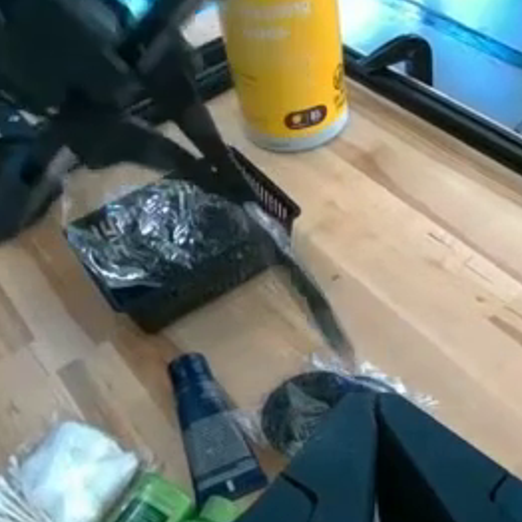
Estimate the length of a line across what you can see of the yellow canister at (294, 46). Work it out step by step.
Physical size ≈ 9.8 cm
Edges: (228, 52), (339, 43)
Size in pixels = √((339 - 228)² + (52 - 43)²) = 111 px
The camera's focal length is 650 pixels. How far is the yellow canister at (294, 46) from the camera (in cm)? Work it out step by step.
Distance = focal length × physical size / size in pixels = 650 × 9.8 / 111 = 57.4 cm
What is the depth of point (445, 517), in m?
0.07
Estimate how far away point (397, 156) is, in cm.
60.8
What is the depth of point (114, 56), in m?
0.28
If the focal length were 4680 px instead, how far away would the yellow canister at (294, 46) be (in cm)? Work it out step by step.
Distance = focal length × physical size / size in pixels = 4680 × 9.8 / 111 = 413.2 cm
